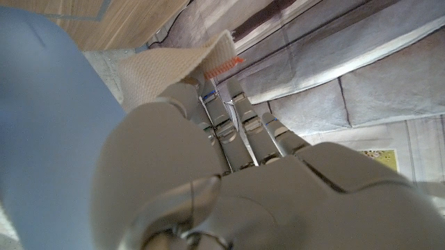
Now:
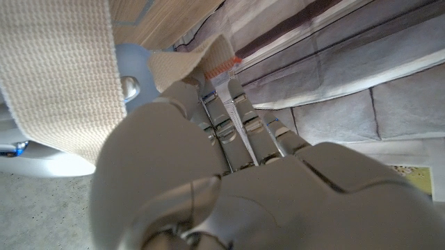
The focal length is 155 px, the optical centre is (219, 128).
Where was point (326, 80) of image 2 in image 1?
[298, 71]
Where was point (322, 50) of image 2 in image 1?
[293, 42]
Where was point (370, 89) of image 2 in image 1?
[339, 78]
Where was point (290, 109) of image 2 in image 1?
[267, 103]
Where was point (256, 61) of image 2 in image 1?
hidden
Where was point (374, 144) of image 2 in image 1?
[346, 131]
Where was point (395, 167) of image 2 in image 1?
[365, 152]
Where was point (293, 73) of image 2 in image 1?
[267, 66]
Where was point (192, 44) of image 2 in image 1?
[167, 41]
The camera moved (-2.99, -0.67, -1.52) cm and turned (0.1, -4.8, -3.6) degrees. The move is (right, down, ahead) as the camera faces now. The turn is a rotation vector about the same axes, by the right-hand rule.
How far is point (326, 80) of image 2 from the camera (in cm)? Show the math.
In image 1: (298, 71)
Lens distortion: small, but non-square pixels can throw off triangulation
Depth: about 42.0 cm
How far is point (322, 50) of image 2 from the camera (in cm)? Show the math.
In image 1: (293, 42)
Lens distortion: small, but non-square pixels can throw off triangulation
Depth: about 41.3 cm
